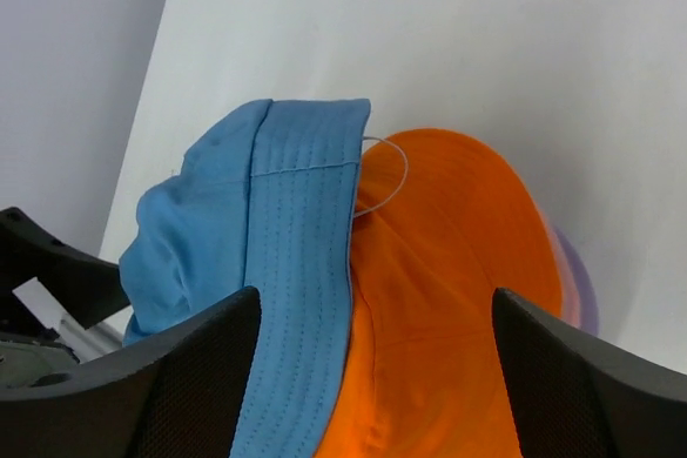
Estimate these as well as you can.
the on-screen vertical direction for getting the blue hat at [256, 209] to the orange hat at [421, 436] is down
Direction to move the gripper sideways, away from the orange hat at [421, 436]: left.
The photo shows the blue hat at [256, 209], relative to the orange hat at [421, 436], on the left.
